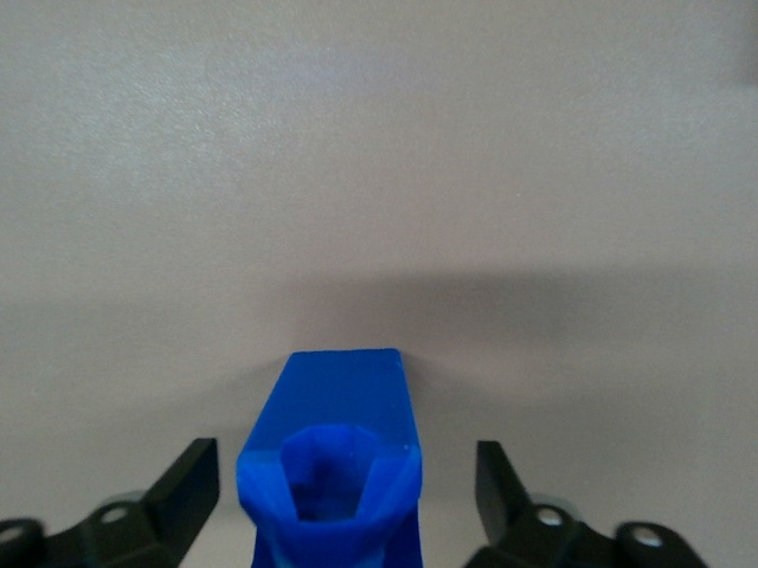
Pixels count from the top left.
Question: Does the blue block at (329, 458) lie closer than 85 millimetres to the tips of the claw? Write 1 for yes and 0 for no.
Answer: 1

